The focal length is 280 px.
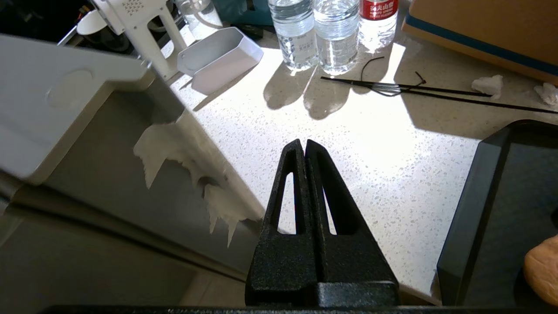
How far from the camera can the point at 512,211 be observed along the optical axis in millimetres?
335

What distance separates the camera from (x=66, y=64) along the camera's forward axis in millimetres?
117

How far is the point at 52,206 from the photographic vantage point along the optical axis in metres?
0.107

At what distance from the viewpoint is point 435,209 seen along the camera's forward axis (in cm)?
36.0

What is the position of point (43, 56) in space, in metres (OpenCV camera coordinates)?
(-0.107, -0.046, 0.124)

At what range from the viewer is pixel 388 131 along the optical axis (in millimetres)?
432

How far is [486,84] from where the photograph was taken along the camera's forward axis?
41.4 centimetres

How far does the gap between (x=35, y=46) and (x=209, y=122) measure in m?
0.387

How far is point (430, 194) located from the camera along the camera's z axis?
0.371 metres

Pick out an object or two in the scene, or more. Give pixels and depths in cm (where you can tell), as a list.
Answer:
- cardboard box (479, 30): 39.0 cm
- pale speckled counter (349, 174)
- small white bin (218, 57): 55.7 cm
- dark tray (501, 209): 33.8 cm

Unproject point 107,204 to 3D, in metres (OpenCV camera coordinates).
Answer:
(-0.078, 0.021, 0.124)

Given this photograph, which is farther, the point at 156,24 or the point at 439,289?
the point at 156,24

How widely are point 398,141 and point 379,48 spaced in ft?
0.643

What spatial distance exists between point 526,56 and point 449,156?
18.0 cm

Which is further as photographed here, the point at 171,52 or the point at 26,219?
the point at 171,52

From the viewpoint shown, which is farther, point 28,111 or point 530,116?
point 530,116

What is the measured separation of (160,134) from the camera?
135mm

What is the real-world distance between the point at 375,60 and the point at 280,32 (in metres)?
0.177
